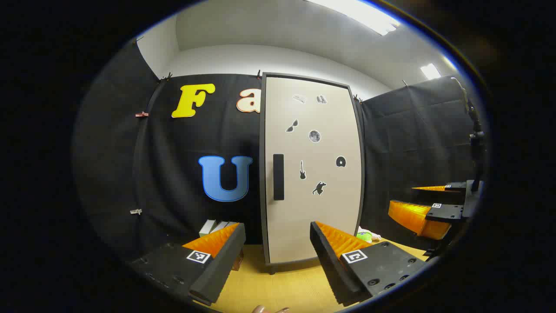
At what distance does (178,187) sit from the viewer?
0.666 m

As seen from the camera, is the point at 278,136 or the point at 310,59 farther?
the point at 310,59

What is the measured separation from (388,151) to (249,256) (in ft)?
4.487

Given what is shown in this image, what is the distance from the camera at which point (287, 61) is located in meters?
1.158

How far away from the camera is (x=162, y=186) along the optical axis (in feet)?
2.015

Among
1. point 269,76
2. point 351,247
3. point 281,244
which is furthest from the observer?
point 269,76

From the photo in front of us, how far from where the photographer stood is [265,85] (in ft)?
1.482

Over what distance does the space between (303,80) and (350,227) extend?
0.691m

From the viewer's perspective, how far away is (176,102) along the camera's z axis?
691mm

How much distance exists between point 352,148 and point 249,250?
826mm

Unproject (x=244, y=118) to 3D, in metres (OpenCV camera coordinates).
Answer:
(-0.216, -0.306, 0.884)

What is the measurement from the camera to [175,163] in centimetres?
67.4

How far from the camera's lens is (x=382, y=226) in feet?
2.693

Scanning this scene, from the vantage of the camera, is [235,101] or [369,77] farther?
[369,77]

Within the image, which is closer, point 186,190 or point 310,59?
point 186,190

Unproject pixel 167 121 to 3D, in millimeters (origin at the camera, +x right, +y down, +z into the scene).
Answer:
(-701, -267, 663)

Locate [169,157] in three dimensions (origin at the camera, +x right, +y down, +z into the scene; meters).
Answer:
(-0.647, -0.006, 0.658)

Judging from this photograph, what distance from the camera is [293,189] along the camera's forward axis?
415 millimetres

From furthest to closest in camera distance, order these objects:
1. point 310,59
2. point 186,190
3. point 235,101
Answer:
point 310,59 > point 235,101 > point 186,190

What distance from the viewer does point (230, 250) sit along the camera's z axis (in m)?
0.091

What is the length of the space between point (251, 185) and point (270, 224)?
0.474 m

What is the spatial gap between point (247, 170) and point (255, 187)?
13.3cm

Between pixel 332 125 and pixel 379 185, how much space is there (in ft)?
3.201
